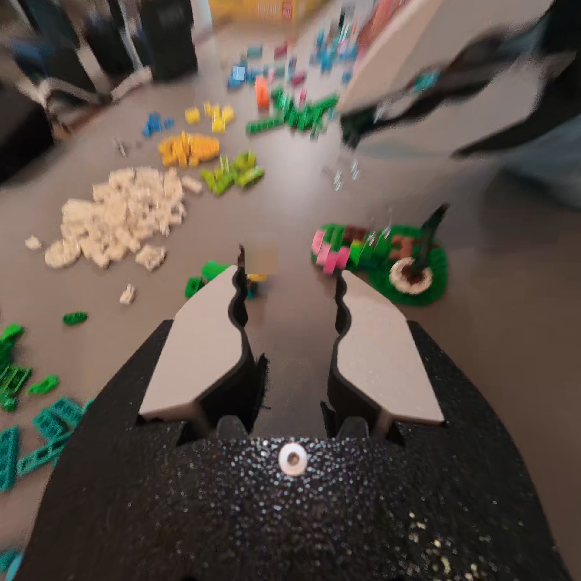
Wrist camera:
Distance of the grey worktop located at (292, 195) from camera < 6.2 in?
No.
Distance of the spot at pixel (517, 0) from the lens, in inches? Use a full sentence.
The depth of the spot at pixel (517, 0) is 3.5 in.
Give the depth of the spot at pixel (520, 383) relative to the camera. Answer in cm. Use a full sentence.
In camera coordinates, the spot at pixel (520, 383) has a depth of 16.1 cm.
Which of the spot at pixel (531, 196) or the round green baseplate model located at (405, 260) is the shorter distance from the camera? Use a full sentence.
Looking at the spot at pixel (531, 196) and the round green baseplate model located at (405, 260), what sits nearer the lens is the round green baseplate model located at (405, 260).
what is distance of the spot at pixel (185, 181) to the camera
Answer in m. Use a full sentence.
The distance between the lens and the spot at pixel (185, 181) is 0.253 m.
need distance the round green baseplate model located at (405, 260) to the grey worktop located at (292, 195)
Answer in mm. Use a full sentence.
The distance of the round green baseplate model located at (405, 260) from the grey worktop located at (292, 195) is about 131 mm.
